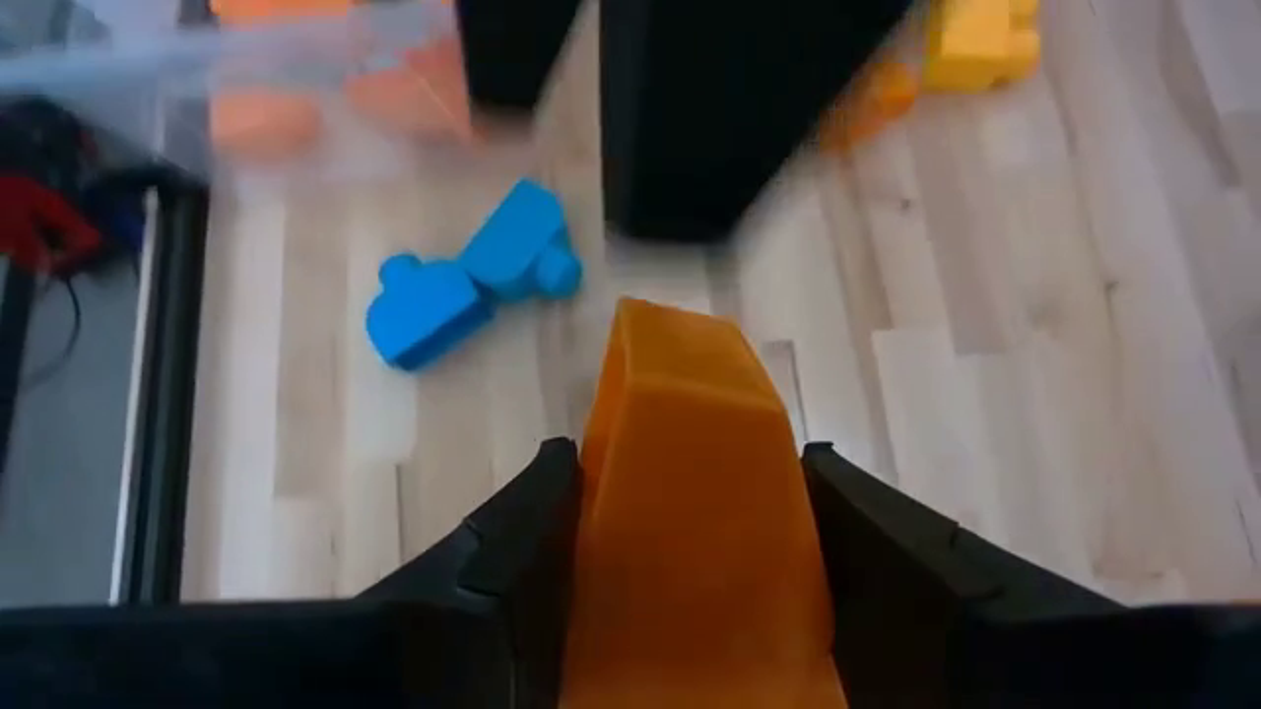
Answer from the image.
**Were the two exactly the same model, which would appear tinier in this gripper's view, the orange block at (702, 601) or the blue block at (519, 258)?**
the blue block

**If someone said the blue block at (519, 258) is nearer the camera than the orange block at (702, 601), would they be right or wrong?**
wrong

